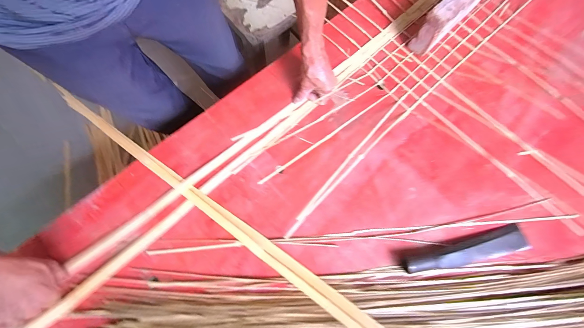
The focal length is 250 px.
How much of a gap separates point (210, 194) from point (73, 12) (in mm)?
352

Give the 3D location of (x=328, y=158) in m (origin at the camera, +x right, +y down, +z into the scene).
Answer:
(0.083, -0.012, 0.553)

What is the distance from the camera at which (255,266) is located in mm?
494

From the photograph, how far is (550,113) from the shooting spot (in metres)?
0.554

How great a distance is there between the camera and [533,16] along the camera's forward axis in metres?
0.654

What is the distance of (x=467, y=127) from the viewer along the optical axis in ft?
1.887

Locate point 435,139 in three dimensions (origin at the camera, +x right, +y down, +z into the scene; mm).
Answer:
(333, -56, 571)

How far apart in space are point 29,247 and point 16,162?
3.165 feet

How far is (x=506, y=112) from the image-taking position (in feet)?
1.916

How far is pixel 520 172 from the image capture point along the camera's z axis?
57.0 cm

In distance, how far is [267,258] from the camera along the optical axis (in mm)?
477

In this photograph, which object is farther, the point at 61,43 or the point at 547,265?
the point at 547,265

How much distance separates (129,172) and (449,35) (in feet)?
2.811

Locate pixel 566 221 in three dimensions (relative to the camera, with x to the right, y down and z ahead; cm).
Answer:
(59.5, 12.5, 53.4)

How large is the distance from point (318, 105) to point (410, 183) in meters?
0.272

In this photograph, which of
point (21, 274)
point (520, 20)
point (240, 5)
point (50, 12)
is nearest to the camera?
point (50, 12)

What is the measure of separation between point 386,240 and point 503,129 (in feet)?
1.270

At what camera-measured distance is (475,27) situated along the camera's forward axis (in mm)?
657

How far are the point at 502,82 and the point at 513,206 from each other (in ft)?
1.043

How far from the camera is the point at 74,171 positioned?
1.103 m

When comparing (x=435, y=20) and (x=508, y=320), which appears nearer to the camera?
(x=508, y=320)

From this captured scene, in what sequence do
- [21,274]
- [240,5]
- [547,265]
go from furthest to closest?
[240,5] > [547,265] > [21,274]

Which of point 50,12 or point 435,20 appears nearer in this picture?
point 50,12
